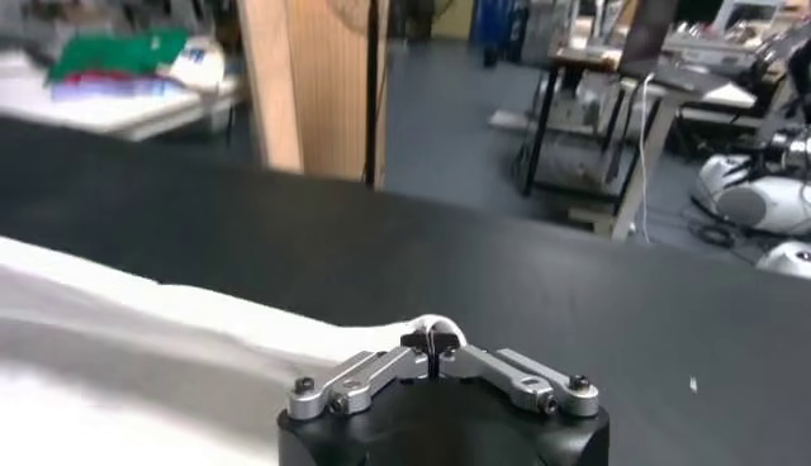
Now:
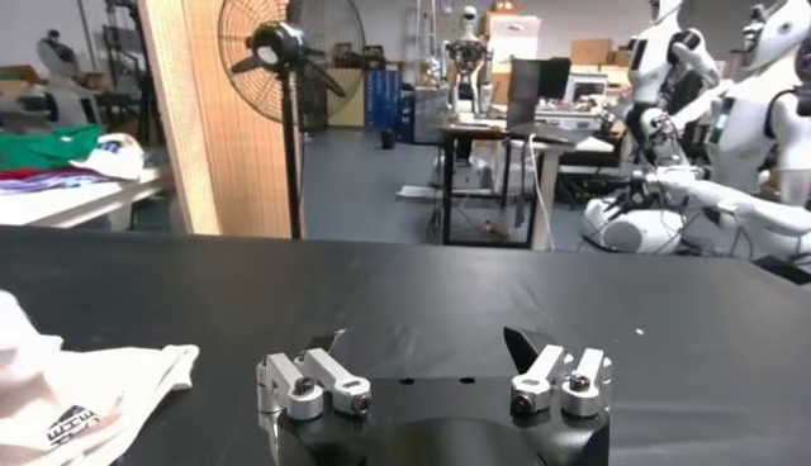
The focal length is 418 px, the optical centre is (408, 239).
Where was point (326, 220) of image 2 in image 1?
[408, 142]
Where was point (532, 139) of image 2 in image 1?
[648, 82]
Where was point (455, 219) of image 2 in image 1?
[545, 159]
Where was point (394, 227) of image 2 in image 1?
[479, 159]
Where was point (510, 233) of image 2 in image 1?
[604, 182]
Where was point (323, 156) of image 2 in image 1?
[420, 69]
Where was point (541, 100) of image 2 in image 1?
[681, 25]
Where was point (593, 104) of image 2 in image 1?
[751, 34]
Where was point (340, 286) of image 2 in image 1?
[366, 250]
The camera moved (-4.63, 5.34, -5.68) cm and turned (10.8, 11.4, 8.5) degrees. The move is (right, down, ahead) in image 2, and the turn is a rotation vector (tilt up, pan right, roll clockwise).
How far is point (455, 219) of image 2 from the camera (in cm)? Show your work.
In image 1: (545, 159)
Lens distortion: small
Corrected for the turn = (545, 159) rotated by (-10.8, -11.4, -8.5) degrees = (449, 228)
Shift in y = 228 - 219 = 9 px, too small to triangulate
Depth by eye ≈ 310.6 cm
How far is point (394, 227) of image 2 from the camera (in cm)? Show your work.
In image 1: (479, 159)
Lens distortion: small
Corrected for the turn = (479, 159) rotated by (-10.8, -11.4, -8.5) degrees = (388, 236)
Shift in y = 236 - 227 = 9 px, too small to triangulate
Depth by eye ≈ 299.1 cm
